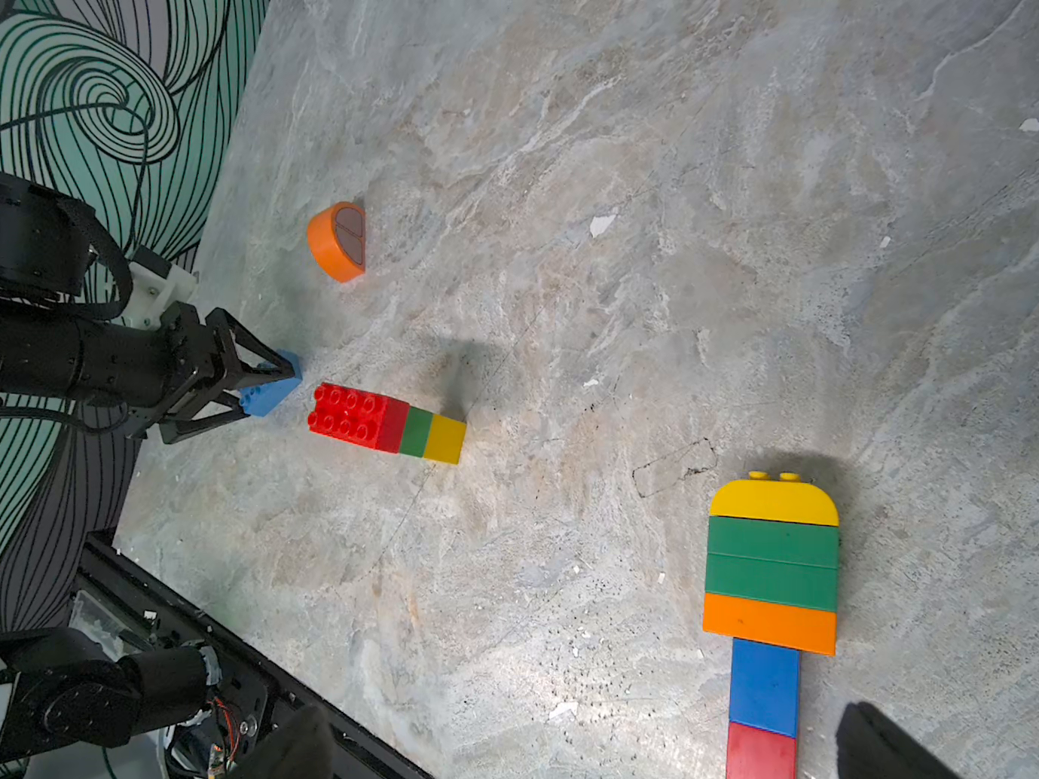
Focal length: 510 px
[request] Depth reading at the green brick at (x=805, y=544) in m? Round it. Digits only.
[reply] 0.26
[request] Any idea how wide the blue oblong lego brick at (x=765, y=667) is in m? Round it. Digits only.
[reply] 0.03
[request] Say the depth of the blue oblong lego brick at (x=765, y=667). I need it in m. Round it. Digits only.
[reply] 0.26
